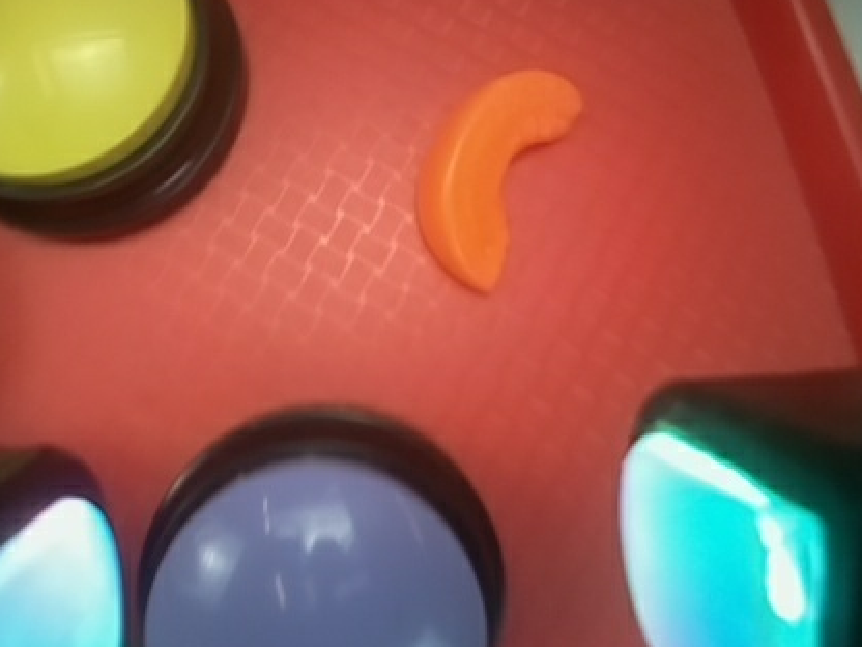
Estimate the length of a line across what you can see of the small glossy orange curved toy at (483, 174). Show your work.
Real size: about 5.6 cm
Edge pixels: (440, 263), (534, 71)
Size in the image = sqrt((534 - 440)^2 + (263 - 71)^2) = 214 px
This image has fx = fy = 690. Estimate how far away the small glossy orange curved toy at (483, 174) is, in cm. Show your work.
Distance from the camera = focal length * real size / size in the image = 690 * 5.6 / 214 = 18.1 cm
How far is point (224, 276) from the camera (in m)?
0.18
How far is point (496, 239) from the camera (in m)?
0.17
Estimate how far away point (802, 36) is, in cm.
18.2
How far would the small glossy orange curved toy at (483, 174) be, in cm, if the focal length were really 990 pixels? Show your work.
Distance from the camera = focal length * real size / size in the image = 990 * 5.6 / 214 = 25.9 cm
